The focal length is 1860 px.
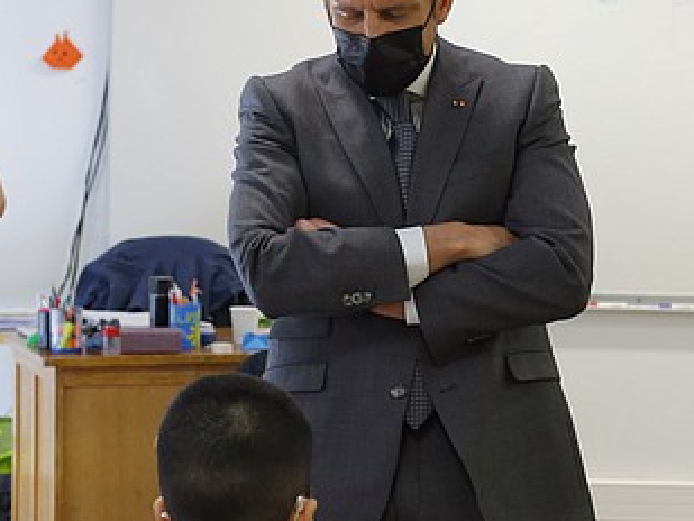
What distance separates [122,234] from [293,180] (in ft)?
12.8

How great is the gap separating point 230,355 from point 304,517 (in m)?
2.95

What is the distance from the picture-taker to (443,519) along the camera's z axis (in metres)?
2.48

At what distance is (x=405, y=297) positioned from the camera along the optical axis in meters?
2.49

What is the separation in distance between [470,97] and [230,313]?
2884 millimetres

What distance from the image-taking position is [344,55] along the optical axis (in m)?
2.55

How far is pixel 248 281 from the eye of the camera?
2.55 meters

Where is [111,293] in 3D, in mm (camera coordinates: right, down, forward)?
(-738, 103, 5865)

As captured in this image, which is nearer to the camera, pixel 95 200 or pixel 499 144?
pixel 499 144

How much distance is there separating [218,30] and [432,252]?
4.05m

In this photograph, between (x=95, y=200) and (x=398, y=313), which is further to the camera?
(x=95, y=200)

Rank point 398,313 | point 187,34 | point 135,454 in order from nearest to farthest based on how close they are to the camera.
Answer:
1. point 398,313
2. point 135,454
3. point 187,34

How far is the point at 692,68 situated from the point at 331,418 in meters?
4.19

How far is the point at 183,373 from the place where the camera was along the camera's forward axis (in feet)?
16.1

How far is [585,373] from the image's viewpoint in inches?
258

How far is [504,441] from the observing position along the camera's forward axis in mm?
2506

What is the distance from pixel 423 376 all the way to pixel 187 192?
13.2 ft

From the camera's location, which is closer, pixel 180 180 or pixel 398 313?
pixel 398 313

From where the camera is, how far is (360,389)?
2521 mm

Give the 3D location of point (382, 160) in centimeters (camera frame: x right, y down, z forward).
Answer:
(5, -14, 259)

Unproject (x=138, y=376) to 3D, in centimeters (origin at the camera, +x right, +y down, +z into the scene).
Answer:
(-55, 30, 489)

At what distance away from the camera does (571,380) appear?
6.57 metres

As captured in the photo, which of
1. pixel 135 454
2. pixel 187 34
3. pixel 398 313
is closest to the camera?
pixel 398 313
